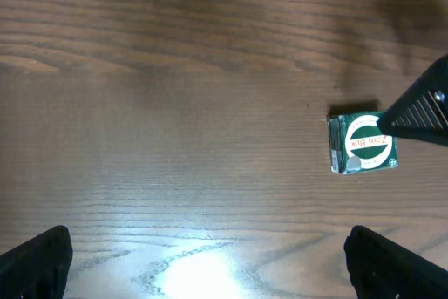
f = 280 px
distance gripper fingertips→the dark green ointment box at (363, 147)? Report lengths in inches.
10.1 in.
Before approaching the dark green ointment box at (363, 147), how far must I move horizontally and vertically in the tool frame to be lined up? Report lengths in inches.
6.4 in right, 2.4 in down.
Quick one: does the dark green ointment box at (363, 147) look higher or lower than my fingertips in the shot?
Higher.
